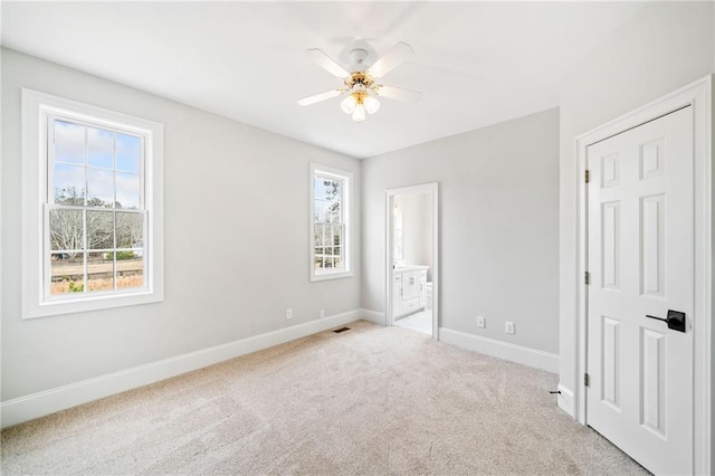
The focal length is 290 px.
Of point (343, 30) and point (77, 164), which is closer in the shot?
point (343, 30)

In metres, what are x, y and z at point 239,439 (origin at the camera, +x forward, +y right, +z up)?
(2.02, -0.82, -1.40)

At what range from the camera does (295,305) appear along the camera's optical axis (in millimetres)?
4090

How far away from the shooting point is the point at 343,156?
482 cm

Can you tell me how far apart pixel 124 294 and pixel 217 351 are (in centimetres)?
111

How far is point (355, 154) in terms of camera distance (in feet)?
15.8

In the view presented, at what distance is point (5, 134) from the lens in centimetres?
213

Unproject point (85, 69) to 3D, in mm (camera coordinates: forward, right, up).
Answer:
(2420, -2264, 1399)

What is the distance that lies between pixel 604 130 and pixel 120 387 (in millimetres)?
4419

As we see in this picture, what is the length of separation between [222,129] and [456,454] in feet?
12.2

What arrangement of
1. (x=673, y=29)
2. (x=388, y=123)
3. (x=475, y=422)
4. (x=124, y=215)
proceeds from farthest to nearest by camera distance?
(x=388, y=123) → (x=124, y=215) → (x=475, y=422) → (x=673, y=29)

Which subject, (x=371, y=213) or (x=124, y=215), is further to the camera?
(x=371, y=213)

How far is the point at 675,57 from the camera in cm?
158

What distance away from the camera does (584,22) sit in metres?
1.88

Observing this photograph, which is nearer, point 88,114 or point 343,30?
point 343,30

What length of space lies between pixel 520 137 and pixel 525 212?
2.82ft

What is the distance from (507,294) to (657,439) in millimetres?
1828

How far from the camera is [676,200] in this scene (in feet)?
5.14

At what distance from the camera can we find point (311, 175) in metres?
4.32

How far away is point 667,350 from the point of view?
5.30 ft

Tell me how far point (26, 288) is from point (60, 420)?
1.04 metres

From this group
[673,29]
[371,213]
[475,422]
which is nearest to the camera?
[673,29]

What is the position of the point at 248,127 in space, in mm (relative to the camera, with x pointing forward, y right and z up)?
(3582, -1342, 1356)
